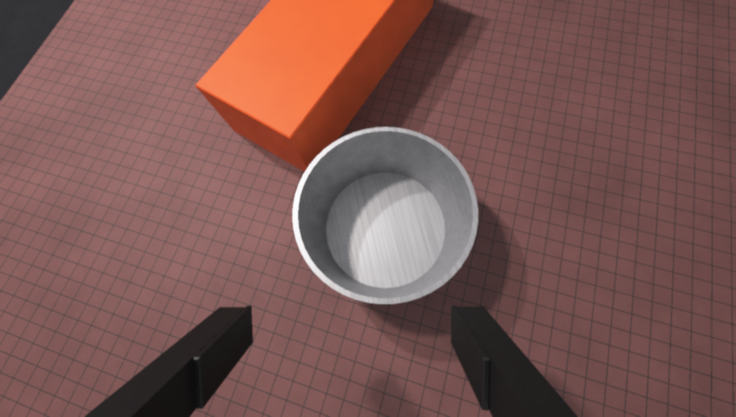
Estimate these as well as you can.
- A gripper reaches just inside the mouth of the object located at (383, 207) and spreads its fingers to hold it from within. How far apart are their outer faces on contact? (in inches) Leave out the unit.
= 3.8
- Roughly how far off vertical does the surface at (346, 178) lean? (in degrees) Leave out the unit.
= 14
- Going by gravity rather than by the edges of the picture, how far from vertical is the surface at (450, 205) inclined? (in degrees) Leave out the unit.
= 13
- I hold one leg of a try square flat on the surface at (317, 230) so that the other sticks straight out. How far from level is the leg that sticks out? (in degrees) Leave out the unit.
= 13
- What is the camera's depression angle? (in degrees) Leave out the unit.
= 72
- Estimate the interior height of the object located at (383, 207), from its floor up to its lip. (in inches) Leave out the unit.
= 1.7
